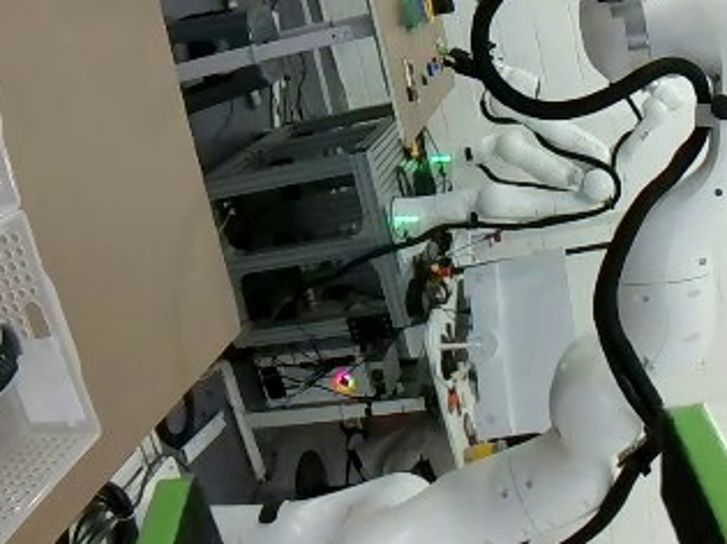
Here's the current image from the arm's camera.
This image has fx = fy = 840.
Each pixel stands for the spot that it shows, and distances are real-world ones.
What's the spatial distance between the spot at pixel (296, 86) and the spot at pixel (400, 35)?
=> Between the spot at pixel (296, 86) and the spot at pixel (400, 35), the distance is 116 cm.
distance camera the spot at pixel (446, 266)
=> The spot at pixel (446, 266) lies at roughly 266 cm from the camera.
Please verify whether the lens is less than 200 cm from the spot at pixel (195, 284). Reply YES or NO.
=> YES.
what depth is the spot at pixel (238, 367) at
=> From the lens, the spot at pixel (238, 367) is about 272 cm away.
The spot at pixel (56, 422) or the spot at pixel (400, 35), which one's closer?
=> Of the two, the spot at pixel (400, 35) and the spot at pixel (56, 422), the one nearest the camera is the spot at pixel (56, 422).
Which is at a greater distance from the camera, the spot at pixel (328, 383) or the spot at pixel (296, 86)?
=> Of the spot at pixel (328, 383) and the spot at pixel (296, 86), the one sitting further away is the spot at pixel (296, 86).
